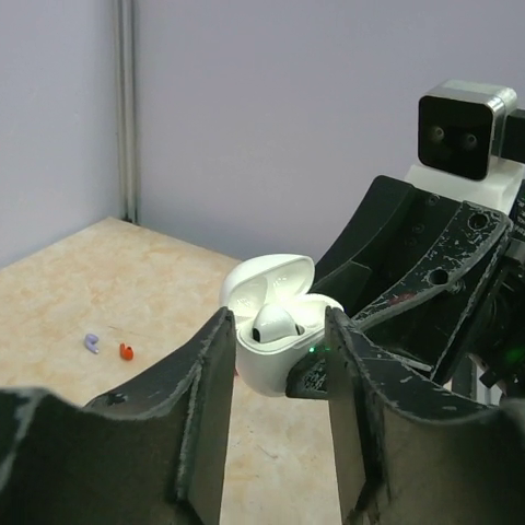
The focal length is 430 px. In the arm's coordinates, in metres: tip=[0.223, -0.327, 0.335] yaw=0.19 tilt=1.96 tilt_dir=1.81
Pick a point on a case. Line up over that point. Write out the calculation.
Case: at (270, 366)
Where the gripper would land: (280, 318)
Gap right in the picture: about -0.002 m
Gap up in the picture: about -0.010 m
Picture right, in the arm's axes = (cos(yaw), sin(yaw)) = (cos(0.19), sin(0.19)) = (0.982, 0.189)
Picture up, in the arm's axes = (-sin(yaw), cos(yaw)) = (-0.189, 0.982)
Move = gap right * picture right + gap up * picture up = -0.002 * (0.982, 0.189) + (-0.010) * (-0.189, 0.982) = (0.000, -0.010) m
Target = tip + move = (0.223, -0.327) + (0.000, -0.010) = (0.223, -0.337) m
Distance to move = sqrt(0.000^2 + (-0.010)^2) = 0.010 m
Lined up already (within 0.02 m)? 0.010 < 0.02, so yes
